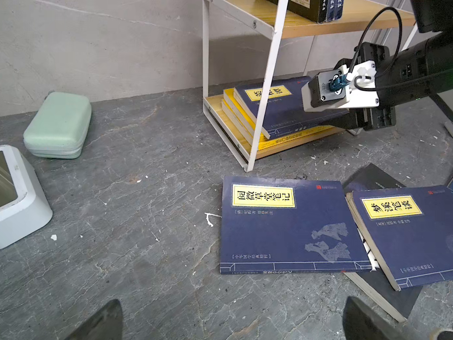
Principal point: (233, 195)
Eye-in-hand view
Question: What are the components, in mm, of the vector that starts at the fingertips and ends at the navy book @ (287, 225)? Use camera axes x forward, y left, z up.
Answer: (221, -78, 1)

